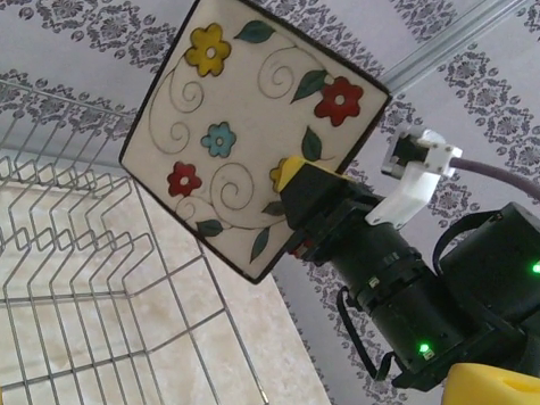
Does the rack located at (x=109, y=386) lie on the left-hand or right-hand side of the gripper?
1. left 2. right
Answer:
1
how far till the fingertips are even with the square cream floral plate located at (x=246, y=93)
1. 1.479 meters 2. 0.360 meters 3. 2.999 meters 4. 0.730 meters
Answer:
2
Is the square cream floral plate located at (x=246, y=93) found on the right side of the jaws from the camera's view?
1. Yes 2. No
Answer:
1
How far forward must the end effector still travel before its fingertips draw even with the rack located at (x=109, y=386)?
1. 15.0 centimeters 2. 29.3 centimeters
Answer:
2
